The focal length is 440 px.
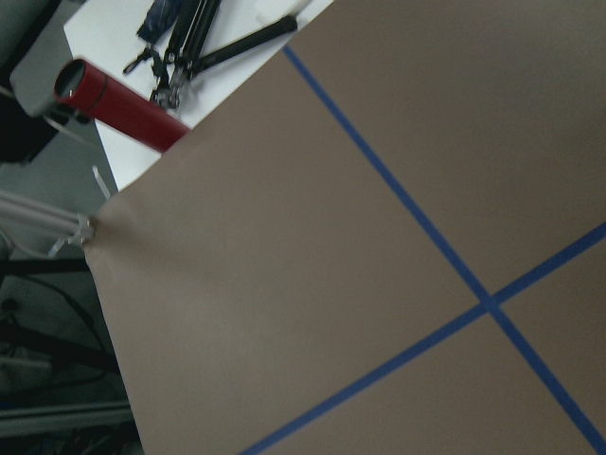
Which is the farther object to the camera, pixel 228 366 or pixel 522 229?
pixel 228 366

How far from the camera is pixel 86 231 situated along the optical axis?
60.1 centimetres

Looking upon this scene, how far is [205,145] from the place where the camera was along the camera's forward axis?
59.2 centimetres

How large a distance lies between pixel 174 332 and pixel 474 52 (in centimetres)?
45.3

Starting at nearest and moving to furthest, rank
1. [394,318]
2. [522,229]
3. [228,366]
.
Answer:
[522,229], [394,318], [228,366]

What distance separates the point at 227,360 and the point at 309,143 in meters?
0.260

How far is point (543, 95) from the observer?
40.0 cm

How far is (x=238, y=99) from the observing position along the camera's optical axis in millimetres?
589

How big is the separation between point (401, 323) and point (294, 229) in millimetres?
156

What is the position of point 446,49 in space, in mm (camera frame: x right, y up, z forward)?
(149, 188, 460)

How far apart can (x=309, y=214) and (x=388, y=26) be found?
23.6 centimetres

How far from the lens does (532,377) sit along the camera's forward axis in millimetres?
344

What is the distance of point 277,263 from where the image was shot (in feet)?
1.592

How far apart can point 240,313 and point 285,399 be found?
10.6 centimetres

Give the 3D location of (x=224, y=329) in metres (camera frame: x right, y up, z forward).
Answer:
(-0.088, -0.112, 0.495)

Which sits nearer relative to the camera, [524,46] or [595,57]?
[595,57]

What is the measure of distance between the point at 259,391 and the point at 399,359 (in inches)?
5.94

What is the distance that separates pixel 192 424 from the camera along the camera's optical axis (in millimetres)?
481

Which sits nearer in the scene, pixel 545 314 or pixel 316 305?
pixel 545 314

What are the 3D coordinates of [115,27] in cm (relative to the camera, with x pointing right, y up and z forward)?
(-34.4, 37.2, 80.6)

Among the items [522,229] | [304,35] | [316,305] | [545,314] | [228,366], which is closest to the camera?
[545,314]

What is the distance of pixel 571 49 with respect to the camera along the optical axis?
39.9 centimetres

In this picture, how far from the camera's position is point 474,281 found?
15.11 inches
